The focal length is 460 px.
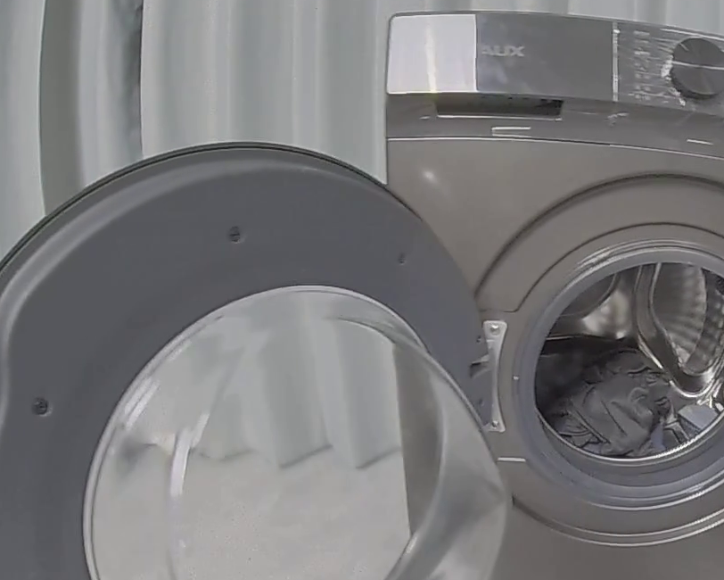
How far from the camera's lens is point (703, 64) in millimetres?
338

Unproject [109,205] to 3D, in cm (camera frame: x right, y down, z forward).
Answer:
(-12.4, -4.3, 22.9)

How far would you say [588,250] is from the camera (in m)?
0.43

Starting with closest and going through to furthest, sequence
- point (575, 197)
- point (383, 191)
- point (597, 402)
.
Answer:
1. point (383, 191)
2. point (575, 197)
3. point (597, 402)

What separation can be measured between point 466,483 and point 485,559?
6.5 centimetres

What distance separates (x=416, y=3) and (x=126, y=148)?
2.320 ft

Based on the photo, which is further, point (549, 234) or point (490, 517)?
point (549, 234)

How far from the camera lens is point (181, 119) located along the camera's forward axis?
1060mm

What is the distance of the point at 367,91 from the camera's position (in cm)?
97.5

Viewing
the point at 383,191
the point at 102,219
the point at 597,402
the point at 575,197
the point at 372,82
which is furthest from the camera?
the point at 372,82

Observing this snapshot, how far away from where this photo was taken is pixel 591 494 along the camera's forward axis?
1.559ft

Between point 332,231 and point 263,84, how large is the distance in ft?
2.77

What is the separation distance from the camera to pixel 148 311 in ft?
0.79

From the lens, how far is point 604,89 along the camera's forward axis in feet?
1.25

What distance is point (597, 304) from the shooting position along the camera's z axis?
691 mm

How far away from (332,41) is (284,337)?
0.85 metres

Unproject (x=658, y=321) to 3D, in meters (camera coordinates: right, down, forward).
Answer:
(0.482, 0.038, 0.660)

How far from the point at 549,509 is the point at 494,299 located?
0.912 ft

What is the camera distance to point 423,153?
0.46 metres

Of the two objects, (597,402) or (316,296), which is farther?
(597,402)

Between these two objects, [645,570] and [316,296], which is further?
[645,570]

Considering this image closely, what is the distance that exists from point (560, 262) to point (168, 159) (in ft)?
1.18

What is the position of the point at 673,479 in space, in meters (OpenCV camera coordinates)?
(0.376, 0.228, 0.448)
